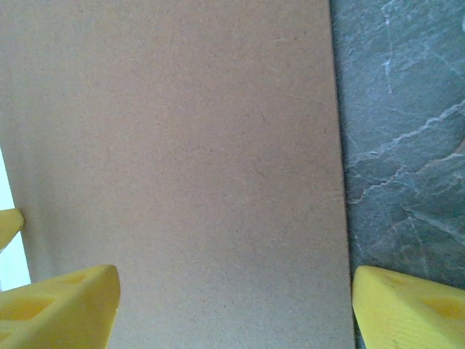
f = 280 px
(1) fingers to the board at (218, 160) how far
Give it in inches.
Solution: 1.9 in.
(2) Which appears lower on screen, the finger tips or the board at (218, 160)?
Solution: The finger tips.
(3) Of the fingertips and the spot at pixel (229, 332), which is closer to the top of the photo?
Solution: The fingertips.
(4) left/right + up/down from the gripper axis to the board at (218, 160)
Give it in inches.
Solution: Left: 0.3 in; up: 1.0 in.
